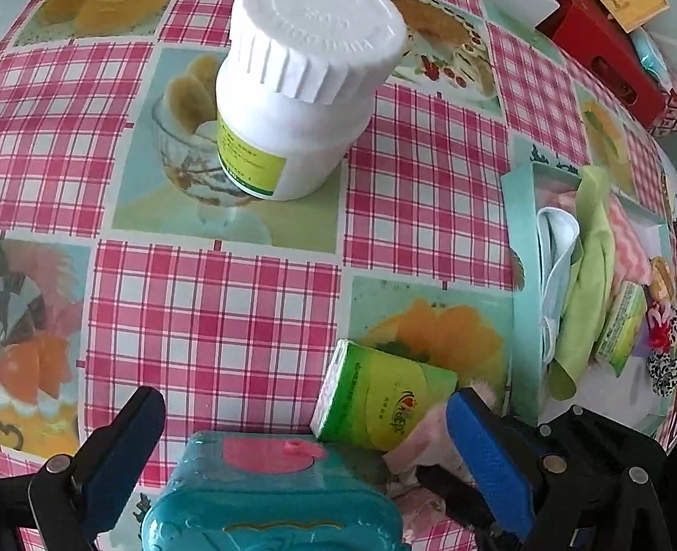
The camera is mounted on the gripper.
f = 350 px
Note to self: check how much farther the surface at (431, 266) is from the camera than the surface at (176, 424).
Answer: 4.6 centimeters
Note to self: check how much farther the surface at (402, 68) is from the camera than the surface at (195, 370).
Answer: 5.2 centimeters
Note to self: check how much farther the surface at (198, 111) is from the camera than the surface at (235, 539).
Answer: 8.9 centimeters
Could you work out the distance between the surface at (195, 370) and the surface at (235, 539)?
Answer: 9.1 centimeters
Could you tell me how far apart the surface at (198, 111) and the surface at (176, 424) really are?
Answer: 15.9 centimeters
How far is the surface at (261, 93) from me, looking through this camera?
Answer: 8.8 centimeters
